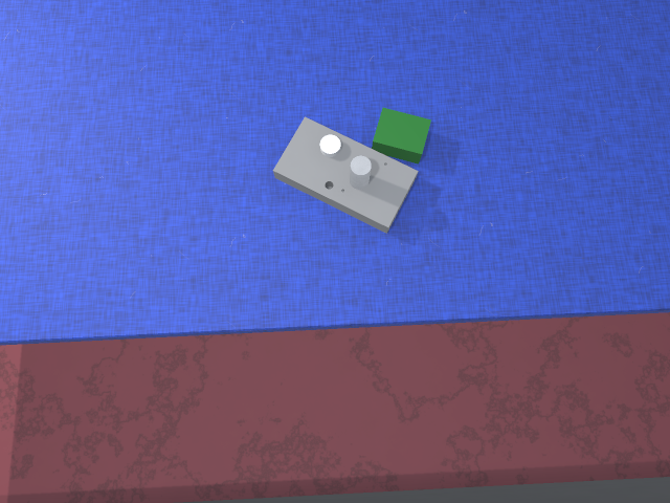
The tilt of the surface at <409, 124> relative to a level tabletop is 0°.
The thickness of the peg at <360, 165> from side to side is 26 millimeters.
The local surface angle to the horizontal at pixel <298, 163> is 0°.
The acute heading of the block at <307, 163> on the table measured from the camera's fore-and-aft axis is 62°.
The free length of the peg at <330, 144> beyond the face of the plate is 10 millimeters.
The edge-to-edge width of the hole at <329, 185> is 11 millimeters.
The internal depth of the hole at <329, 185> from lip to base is 18 millimeters.
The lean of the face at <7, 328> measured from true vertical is 90°.
